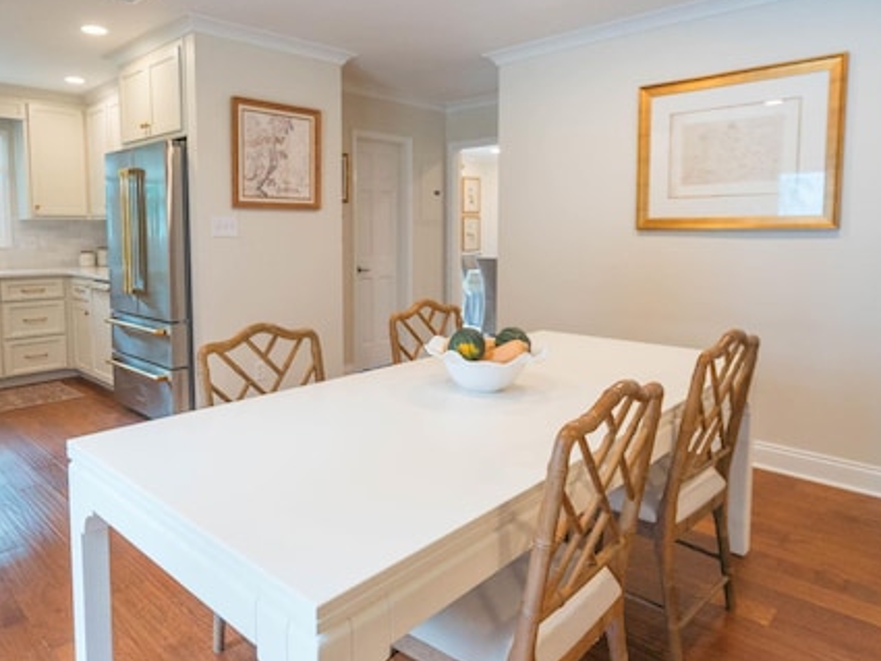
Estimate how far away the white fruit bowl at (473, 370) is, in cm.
162.4
